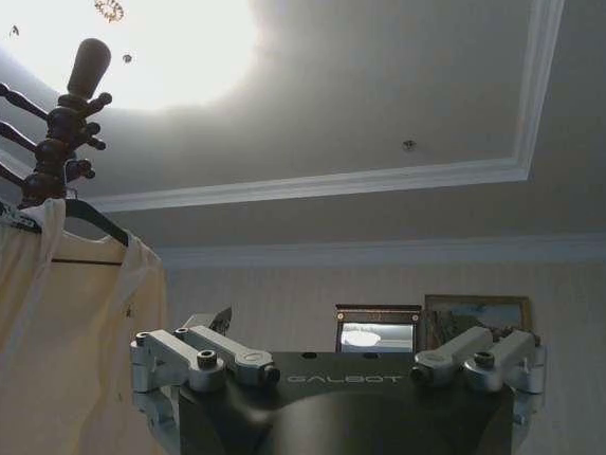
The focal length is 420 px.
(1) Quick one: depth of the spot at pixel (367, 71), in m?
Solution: roughly 2.162 m
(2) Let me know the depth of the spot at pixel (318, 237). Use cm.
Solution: roughly 390.9 cm
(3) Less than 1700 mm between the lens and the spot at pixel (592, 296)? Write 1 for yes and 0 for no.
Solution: 0
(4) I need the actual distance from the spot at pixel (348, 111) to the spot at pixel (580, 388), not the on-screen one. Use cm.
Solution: roughly 255.0 cm
